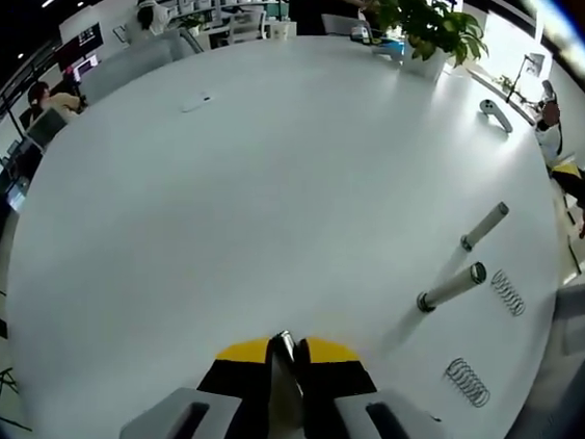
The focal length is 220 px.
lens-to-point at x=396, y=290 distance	0.133m
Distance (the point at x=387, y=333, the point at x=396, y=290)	0.031m
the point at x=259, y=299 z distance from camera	0.130m
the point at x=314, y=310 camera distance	0.127m
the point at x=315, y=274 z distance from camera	0.141m
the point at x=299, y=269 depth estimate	0.142m
